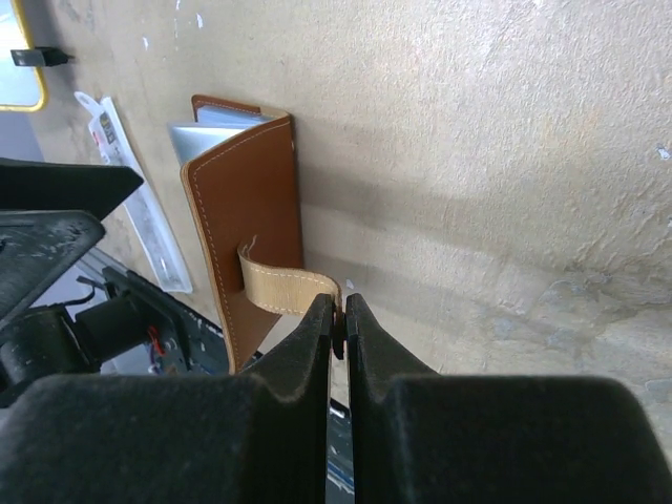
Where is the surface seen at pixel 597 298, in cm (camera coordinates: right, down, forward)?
(8.4, 1.4, 13.5)

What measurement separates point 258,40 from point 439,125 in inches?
4.15

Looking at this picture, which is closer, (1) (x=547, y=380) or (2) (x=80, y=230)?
(1) (x=547, y=380)

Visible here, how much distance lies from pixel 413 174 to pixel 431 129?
0.020 m

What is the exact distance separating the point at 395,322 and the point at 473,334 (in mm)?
42

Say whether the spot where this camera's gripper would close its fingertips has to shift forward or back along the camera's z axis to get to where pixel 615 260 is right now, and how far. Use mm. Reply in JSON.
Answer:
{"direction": "back", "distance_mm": 23}

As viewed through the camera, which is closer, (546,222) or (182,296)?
(546,222)

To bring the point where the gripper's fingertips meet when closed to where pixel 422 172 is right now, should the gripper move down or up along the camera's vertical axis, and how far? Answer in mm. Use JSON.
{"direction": "up", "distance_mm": 49}

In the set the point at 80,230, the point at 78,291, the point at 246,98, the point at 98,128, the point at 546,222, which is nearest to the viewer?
the point at 546,222

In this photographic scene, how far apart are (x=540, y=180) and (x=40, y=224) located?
0.186 metres

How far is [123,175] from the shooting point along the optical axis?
238 millimetres

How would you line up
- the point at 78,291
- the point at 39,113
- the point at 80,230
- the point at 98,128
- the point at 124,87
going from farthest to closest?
the point at 78,291
the point at 39,113
the point at 98,128
the point at 124,87
the point at 80,230

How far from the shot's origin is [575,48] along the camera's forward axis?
0.372 feet

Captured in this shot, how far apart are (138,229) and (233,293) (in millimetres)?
281

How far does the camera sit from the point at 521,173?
0.137 m

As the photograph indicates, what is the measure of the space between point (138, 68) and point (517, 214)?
0.922 feet

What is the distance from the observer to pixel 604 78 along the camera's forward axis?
0.366ft

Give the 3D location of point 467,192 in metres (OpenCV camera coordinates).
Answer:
(0.046, -0.024, 0.153)

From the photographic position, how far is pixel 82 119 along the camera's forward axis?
0.407 metres

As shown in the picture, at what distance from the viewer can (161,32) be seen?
0.827ft

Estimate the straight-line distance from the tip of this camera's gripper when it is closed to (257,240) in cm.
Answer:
5.8

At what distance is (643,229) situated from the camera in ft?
0.389

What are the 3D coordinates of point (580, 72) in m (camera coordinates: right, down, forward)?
(0.067, -0.052, 0.115)

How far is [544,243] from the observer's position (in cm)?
14.0

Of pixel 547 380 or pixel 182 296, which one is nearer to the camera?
pixel 547 380

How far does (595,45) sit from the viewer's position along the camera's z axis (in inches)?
4.33

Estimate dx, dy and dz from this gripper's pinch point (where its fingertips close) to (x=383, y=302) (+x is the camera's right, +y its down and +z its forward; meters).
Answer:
(0.022, 0.007, 0.058)
